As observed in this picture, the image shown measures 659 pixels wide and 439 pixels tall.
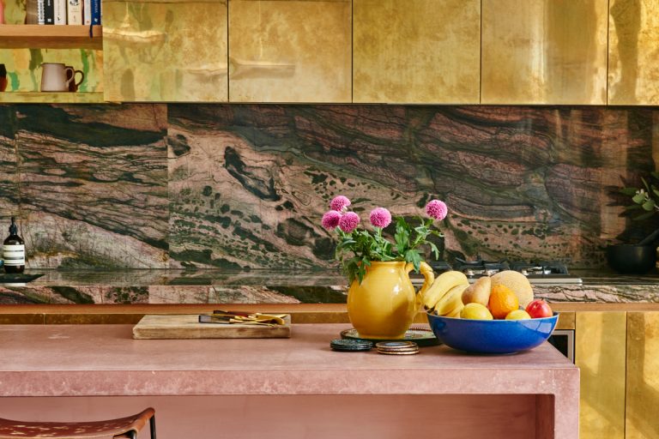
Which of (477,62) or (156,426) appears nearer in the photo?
(156,426)

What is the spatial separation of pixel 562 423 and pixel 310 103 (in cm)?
204

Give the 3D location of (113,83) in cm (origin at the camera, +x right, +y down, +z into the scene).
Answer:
(-89, -56, 337)

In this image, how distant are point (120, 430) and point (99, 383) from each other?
120 millimetres

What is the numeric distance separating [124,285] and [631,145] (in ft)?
7.73

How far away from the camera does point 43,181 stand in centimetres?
377

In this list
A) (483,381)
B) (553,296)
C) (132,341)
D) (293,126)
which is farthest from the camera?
(293,126)

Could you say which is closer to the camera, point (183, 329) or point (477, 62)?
point (183, 329)

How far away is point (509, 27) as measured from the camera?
3.38 meters

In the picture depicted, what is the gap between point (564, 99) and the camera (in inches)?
133

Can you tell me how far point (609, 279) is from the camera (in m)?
3.29

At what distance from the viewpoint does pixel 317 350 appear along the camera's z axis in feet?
6.10

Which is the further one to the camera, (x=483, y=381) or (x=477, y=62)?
(x=477, y=62)

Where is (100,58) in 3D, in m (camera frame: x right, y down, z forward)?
(-1.05, -0.74, 3.75)

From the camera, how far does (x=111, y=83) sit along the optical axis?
3375 millimetres

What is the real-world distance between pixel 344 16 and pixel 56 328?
1815mm

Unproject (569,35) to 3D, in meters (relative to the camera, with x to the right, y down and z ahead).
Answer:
(0.99, -0.76, 3.37)

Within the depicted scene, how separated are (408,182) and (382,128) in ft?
0.92

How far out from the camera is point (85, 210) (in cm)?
378

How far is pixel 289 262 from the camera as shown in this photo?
3801 millimetres

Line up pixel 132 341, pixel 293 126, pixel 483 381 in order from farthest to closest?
1. pixel 293 126
2. pixel 132 341
3. pixel 483 381

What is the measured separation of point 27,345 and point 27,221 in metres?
1.98

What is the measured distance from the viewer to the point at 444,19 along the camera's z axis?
11.1 feet
